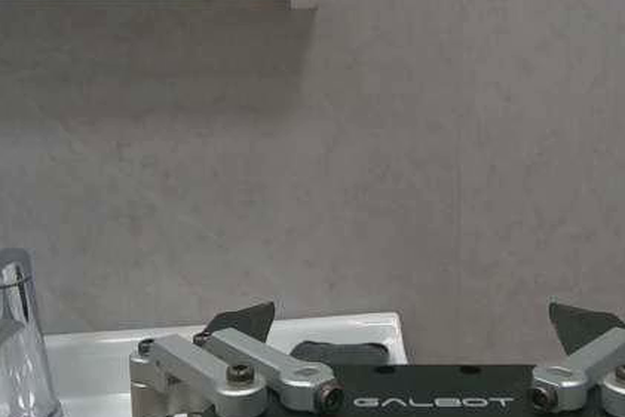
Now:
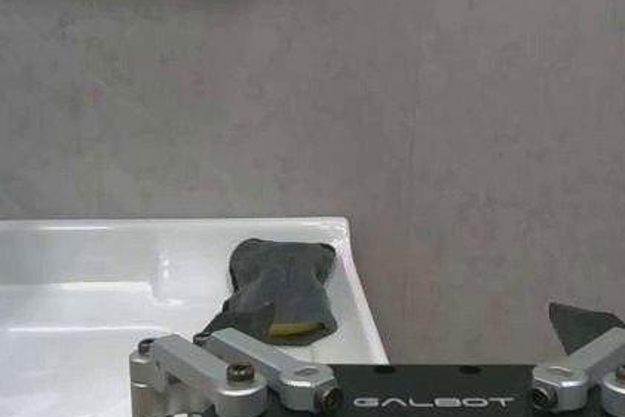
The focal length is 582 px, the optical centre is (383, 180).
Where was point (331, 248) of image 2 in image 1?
[384, 347]
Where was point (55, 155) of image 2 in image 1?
[115, 269]
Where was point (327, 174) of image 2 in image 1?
[376, 270]
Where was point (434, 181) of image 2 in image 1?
[482, 270]
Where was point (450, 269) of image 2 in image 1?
[503, 355]
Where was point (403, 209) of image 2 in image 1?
[452, 299]
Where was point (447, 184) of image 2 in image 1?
[495, 272]
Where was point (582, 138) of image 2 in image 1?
out of view
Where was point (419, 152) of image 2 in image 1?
[465, 242]
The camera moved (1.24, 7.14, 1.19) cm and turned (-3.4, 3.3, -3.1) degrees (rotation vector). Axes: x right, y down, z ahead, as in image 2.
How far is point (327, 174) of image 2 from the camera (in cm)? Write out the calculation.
In image 1: (376, 270)
Lens distortion: small
With the camera's turn undone = (376, 270) rotated by (3.4, -3.3, 3.1) degrees = (339, 234)
Shift in y = 234 - 174 = 60 px
Pixels from centre = 234 - 180 = 54 px
Depth = (focal length * move down - pixels from centre * move ahead) / shift = (582 * 7.14 - 54 * 1.19) / 60 = (4155.48 - 64.26) / 60 = 4091.22 / 60 = 68.2 cm
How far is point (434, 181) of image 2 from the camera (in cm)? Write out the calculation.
In image 1: (482, 270)
Lens distortion: small
With the camera's turn undone = (482, 270) rotated by (3.4, -3.3, 3.1) degrees = (443, 239)
Shift in y = 239 - 181 = 58 px
Pixels from centre = 239 - 180 = 59 px
Depth = (focal length * move down - pixels from centre * move ahead) / shift = (582 * 7.14 - 59 * 1.19) / 58 = (4155.48 - 70.21) / 58 = 4085.27 / 58 = 70.4 cm
